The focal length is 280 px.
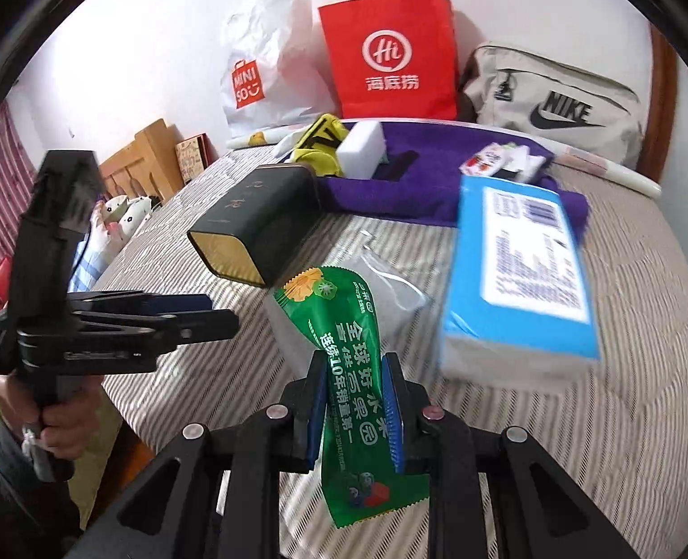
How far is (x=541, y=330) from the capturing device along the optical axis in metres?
0.106

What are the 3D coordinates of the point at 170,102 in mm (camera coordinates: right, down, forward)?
(-623, -632, 688)

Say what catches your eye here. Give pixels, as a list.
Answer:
- striped bed (573, 432)

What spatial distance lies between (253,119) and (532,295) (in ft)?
1.911

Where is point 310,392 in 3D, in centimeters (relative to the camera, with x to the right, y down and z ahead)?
(-1.2, 3.8, 8.9)

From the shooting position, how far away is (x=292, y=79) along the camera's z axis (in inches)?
16.42

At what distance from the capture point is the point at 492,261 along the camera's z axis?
14.0cm

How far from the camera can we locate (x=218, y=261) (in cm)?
24.1

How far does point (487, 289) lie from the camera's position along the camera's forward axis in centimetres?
12.9

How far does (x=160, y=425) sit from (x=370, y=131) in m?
0.371

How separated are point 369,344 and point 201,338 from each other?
98 millimetres

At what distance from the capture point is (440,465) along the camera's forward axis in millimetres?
54

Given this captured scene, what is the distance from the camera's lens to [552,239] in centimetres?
14.2

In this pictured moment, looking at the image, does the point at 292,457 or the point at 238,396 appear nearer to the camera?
the point at 292,457

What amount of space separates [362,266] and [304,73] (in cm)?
44.3

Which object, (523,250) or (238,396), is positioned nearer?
(523,250)

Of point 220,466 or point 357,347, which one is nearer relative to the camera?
point 220,466

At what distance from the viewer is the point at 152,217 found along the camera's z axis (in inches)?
17.00
